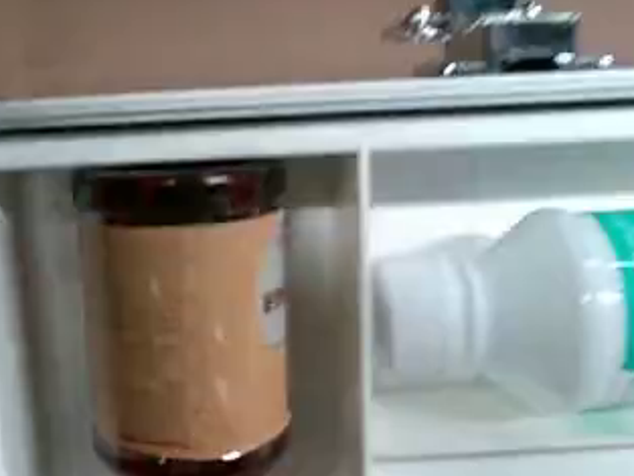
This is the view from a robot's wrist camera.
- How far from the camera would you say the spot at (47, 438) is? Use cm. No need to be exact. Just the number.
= 19
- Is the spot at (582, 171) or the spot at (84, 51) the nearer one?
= spot at (582, 171)
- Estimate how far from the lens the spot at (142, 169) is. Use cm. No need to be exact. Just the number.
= 15
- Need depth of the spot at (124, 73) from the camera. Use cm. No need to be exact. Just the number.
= 26
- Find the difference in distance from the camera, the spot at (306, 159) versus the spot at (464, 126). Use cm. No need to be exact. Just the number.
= 3
